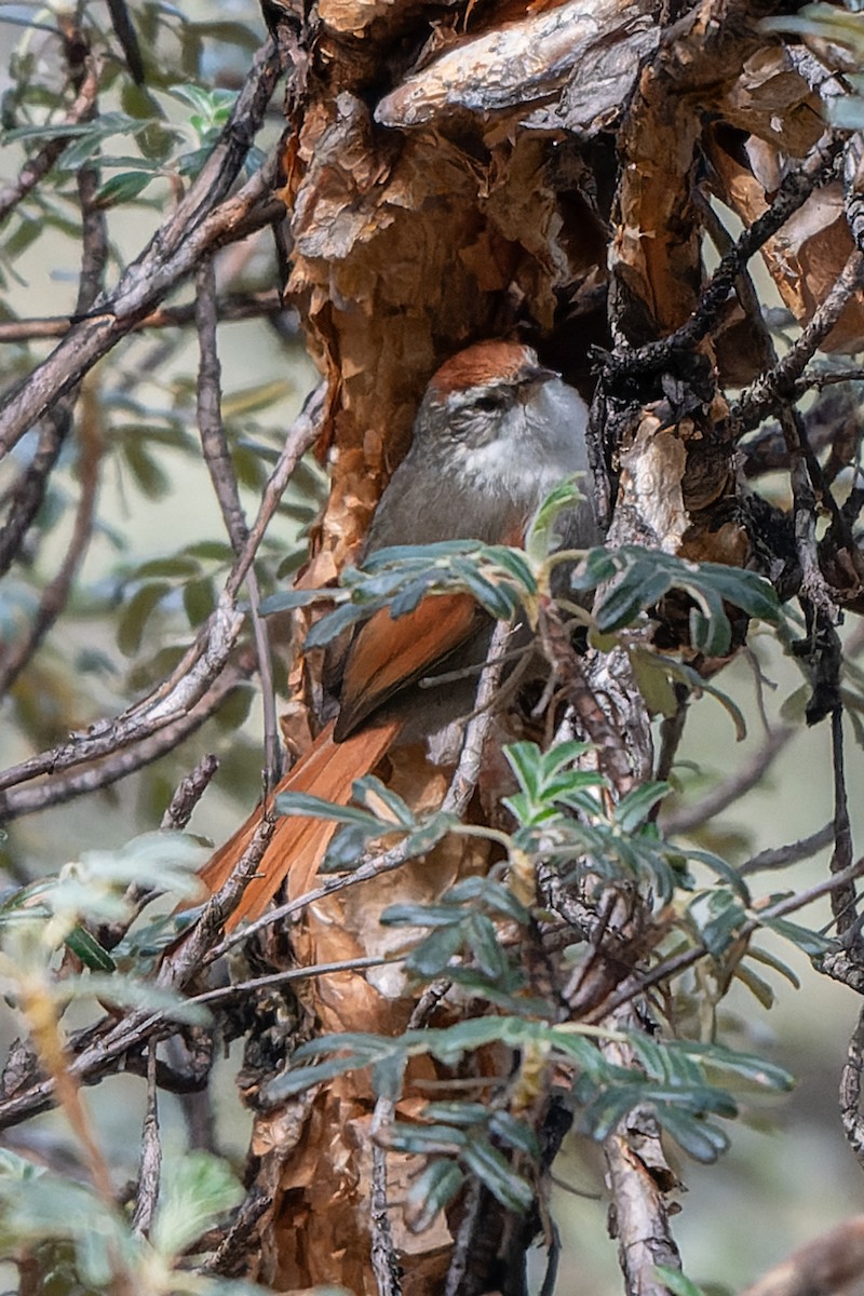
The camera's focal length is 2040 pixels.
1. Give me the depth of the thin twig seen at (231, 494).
That's 0.474 m.
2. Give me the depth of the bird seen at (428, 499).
That's 0.458 m.
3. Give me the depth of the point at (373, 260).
That's 0.423 m.
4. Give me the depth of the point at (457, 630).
That's 0.440 m.
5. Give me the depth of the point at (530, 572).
That's 0.295 m.
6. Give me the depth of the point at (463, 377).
That's 0.445 m.
